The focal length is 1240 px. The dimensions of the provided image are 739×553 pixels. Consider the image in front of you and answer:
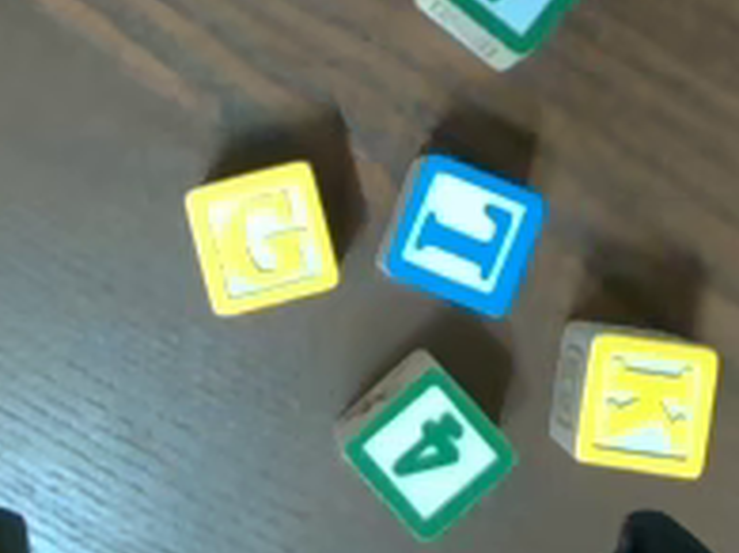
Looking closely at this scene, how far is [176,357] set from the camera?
31.4 cm

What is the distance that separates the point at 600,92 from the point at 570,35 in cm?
1.7

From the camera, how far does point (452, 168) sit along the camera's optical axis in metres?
0.28

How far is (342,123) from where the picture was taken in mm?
313

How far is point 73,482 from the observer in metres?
0.31

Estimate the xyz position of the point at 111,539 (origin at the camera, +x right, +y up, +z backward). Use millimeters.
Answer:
(-66, -66, -316)

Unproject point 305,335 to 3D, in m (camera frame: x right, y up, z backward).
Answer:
(-0.017, -0.014, -0.316)

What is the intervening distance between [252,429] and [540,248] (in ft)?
0.28

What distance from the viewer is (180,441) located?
0.32 m

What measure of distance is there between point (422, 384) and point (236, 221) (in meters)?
0.06

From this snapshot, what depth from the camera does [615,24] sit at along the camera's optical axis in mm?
316

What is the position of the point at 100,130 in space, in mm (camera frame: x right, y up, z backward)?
(-69, 37, -309)

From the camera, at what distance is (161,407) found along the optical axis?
315mm

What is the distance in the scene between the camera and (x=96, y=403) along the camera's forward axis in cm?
31.3

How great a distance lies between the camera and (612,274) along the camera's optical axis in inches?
12.61

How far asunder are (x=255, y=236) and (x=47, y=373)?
0.07 m
